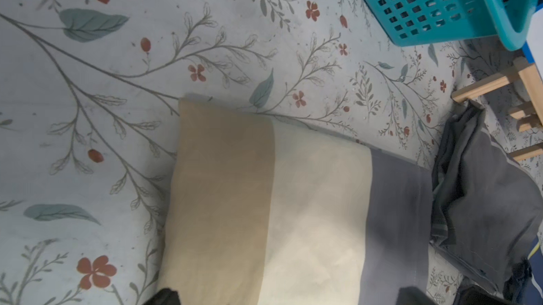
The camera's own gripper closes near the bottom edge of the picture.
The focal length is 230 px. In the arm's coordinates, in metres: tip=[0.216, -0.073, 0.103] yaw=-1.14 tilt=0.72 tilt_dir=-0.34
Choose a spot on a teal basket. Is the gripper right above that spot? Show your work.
Teal basket: at (431, 2)
Where the gripper would land: (233, 253)
Gap right in the image ≈ 0.167 m
Gap up in the image ≈ 0.191 m
Image right, in the arm's axes = (cos(yaw), sin(yaw)) = (cos(-1.14), sin(-1.14)) = (0.418, -0.909)
Image up, in the arm's axes = (-sin(yaw), cos(yaw)) = (0.909, 0.418)
Move = gap right × image right + gap up × image up = 0.167 × (0.418, -0.909) + 0.191 × (0.909, 0.418) = (0.243, -0.072) m
Goal = tip + move = (0.216, -0.073) + (0.243, -0.072) = (0.459, -0.145) m
Length of the move = √(0.243² + (-0.072)²) = 0.253 m
Lined up (within 0.02 m)? 0.253 ≥ 0.02, so no
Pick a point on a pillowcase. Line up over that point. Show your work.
Pillowcase: at (298, 225)
Where the gripper would land: (233, 253)
Gap right in the image ≈ 0.050 m
Gap up in the image ≈ 0.012 m
Image right, in the arm's axes = (cos(yaw), sin(yaw)) = (cos(-1.14), sin(-1.14)) = (0.418, -0.909)
Image up, in the arm's axes = (-sin(yaw), cos(yaw)) = (0.909, 0.418)
Move = gap right × image right + gap up × image up = 0.050 × (0.418, -0.909) + 0.012 × (0.909, 0.418) = (0.032, -0.040) m
Goal = tip + move = (0.216, -0.073) + (0.032, -0.040) = (0.248, -0.113) m
Length of the move = √(0.032² + (-0.040)²) = 0.051 m
Lined up already (within 0.02 m)? 0.051 ≥ 0.02, so no
